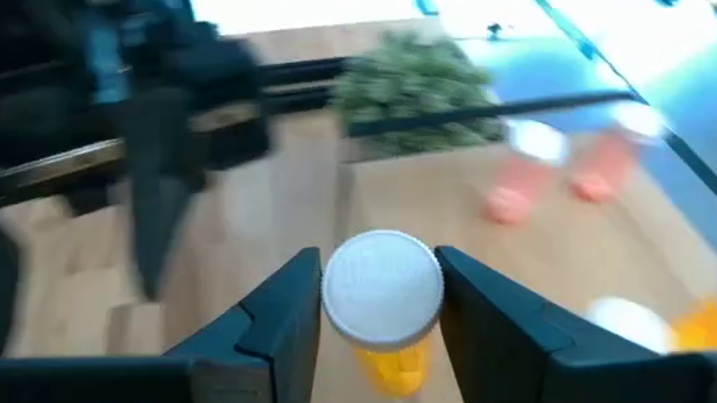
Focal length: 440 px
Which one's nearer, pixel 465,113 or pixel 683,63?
pixel 465,113
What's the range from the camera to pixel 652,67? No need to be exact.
2.1 metres
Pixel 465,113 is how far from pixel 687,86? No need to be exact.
2.3 metres
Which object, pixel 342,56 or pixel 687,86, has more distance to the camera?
pixel 687,86
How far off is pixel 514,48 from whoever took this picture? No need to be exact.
2.2 metres
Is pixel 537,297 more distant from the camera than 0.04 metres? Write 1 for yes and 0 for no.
1
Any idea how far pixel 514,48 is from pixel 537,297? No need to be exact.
2.4 metres
